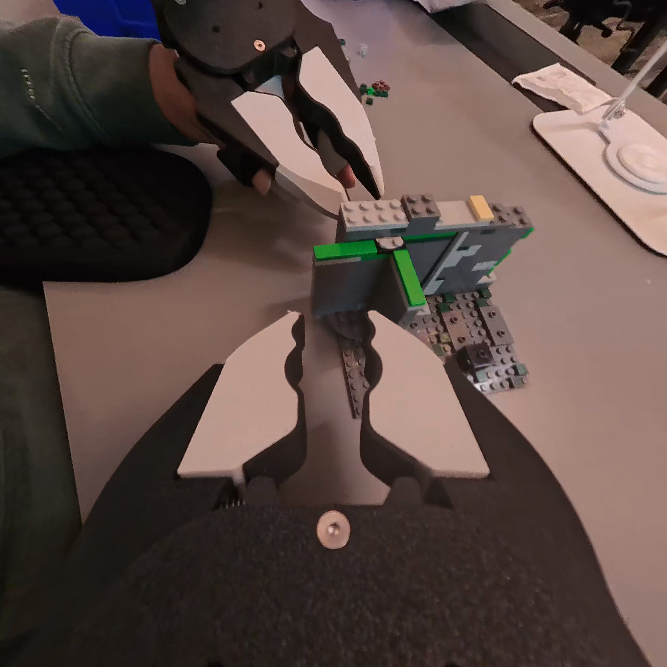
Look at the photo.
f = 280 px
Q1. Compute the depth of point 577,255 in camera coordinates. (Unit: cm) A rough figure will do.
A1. 26 centimetres.

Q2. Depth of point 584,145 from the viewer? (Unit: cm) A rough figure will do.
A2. 33 centimetres.

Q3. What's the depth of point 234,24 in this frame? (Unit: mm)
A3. 152 millimetres.

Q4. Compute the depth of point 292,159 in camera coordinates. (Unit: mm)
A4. 165 millimetres.

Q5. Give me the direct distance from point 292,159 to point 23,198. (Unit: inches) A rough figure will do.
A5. 8 inches.

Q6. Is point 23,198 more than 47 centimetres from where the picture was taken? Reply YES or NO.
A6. NO.

